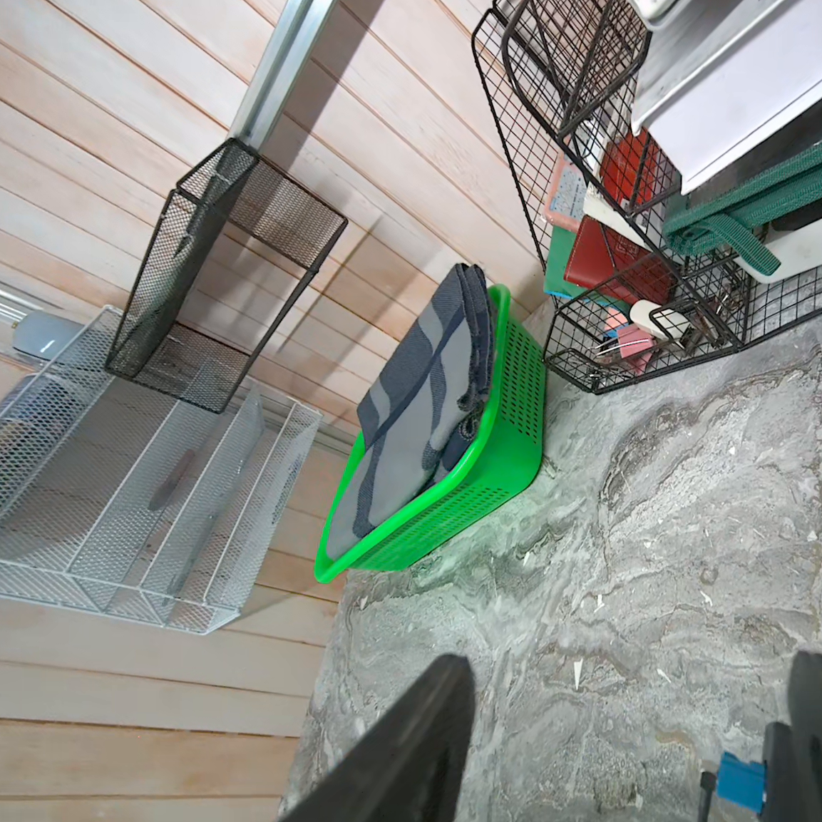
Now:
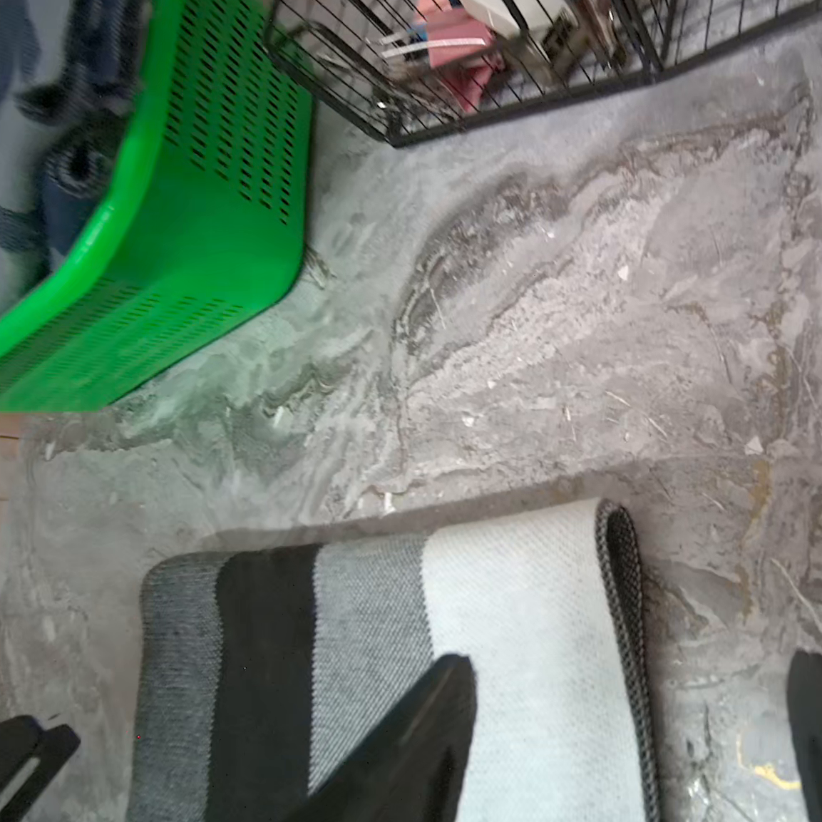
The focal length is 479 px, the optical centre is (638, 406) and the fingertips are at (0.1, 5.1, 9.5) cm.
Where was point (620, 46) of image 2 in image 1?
[720, 336]
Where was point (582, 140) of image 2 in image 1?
[703, 382]
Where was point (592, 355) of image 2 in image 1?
[718, 497]
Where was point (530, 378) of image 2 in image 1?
[683, 515]
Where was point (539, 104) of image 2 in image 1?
[678, 366]
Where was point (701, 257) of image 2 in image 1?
[774, 438]
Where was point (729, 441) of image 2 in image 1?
[798, 535]
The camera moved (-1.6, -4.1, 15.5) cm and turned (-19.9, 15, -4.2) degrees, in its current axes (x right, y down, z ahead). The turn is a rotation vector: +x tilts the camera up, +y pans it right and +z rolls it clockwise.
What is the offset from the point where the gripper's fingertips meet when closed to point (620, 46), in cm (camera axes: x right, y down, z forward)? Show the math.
Same point in image 1: (720, 336)
Lens distortion: small, but non-square pixels can throw off triangulation
Depth by eye ≈ 21.4 cm
Right of the camera ≈ -0.8 cm
Down from the camera ≈ -15.0 cm
From the fingertips = (right, down, depth) - fingertips = (-0.8, -15.0, 21.4) - (0.1, 5.1, 9.5) = (-0.9, -20.1, 11.9) cm
Would closing now pinch that exact spot? no
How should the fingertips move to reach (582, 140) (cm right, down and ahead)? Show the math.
Same point in image 1: (703, 382)
Lens distortion: small, but non-square pixels can throw off triangulation
Depth by eye ≈ 23.0 cm
Right of the camera ≈ -2.7 cm
Down from the camera ≈ -11.9 cm
From the fingertips = (right, down, depth) - fingertips = (-2.7, -11.9, 23.0) - (0.1, 5.1, 9.5) = (-2.8, -17.0, 13.5) cm
Would closing now pinch that exact spot? no
